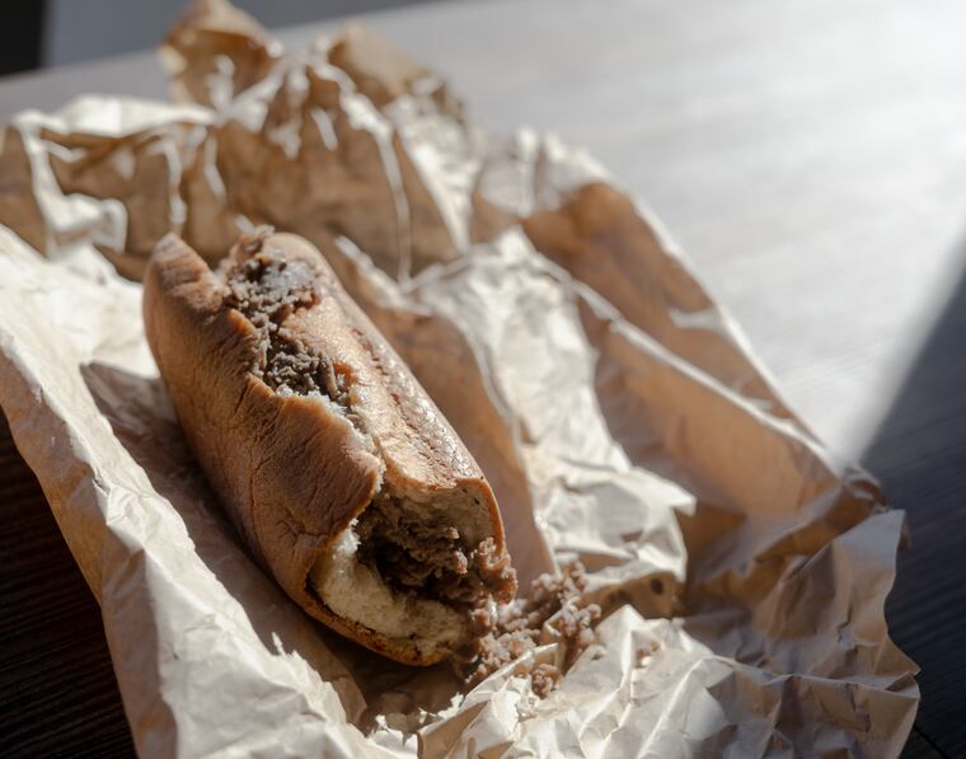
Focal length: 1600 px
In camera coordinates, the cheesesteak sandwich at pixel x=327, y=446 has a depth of 45cm.
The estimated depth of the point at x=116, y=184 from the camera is 60cm.
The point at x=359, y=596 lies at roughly 46cm from the camera.
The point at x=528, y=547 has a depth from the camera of 52cm.
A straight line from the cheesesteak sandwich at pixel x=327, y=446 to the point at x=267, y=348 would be 5cm long.
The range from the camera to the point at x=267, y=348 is 48cm.
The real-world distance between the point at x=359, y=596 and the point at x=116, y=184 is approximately 22cm.
